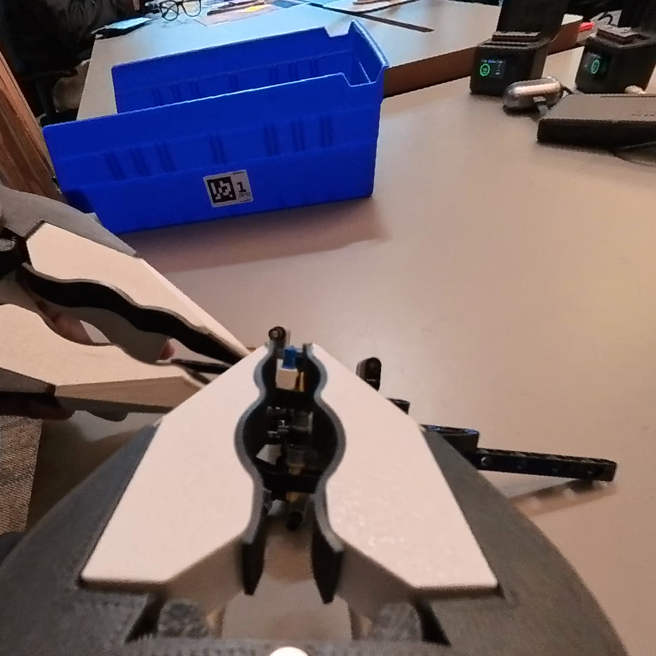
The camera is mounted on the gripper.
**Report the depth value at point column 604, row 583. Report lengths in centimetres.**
Roughly 15.9 cm.

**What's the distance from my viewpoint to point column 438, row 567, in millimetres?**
Looks like 63 mm.

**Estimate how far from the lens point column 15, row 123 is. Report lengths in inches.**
Point column 15, row 123 sits about 57.1 in away.

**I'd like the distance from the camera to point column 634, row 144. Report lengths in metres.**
Roughly 0.429 m.

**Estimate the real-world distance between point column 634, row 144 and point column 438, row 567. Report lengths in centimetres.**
Looks like 48.4 cm.

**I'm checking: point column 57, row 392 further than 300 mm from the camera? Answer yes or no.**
No.

